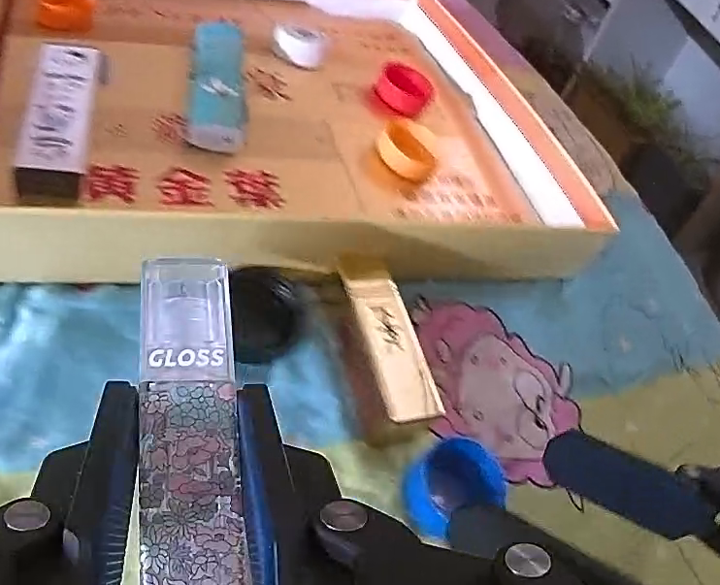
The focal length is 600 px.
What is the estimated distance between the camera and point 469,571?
8.1 centimetres

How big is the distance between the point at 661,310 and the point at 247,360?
0.779ft

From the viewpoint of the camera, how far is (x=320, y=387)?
0.185 meters

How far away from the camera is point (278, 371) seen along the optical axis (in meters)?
0.183

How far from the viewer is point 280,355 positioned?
0.603 ft

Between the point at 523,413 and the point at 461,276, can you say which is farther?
the point at 461,276

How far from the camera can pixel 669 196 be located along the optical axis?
1247mm

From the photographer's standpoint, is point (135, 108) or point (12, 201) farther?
point (135, 108)

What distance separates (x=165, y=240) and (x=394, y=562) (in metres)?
0.119

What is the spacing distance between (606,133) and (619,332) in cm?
127.9

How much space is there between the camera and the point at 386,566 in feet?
0.245

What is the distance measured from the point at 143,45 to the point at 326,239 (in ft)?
0.476

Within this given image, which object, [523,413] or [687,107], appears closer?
[523,413]

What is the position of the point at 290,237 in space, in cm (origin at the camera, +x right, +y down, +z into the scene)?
(-2.1, -1.7, 18.3)

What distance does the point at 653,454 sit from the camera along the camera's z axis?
23.3 cm

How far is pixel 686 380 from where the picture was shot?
0.275 m

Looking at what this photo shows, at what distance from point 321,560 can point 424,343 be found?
0.140 meters

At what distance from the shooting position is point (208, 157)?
22.5 cm

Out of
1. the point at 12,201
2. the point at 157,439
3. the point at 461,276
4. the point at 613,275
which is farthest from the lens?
the point at 613,275

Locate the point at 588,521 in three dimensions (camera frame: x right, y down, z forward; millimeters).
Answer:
(87, 82, 196)

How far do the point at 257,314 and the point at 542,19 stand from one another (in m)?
1.737

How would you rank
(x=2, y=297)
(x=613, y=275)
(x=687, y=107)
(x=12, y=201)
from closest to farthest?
(x=2, y=297) → (x=12, y=201) → (x=613, y=275) → (x=687, y=107)

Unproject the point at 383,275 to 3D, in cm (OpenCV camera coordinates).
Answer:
(0.8, -0.6, 20.1)
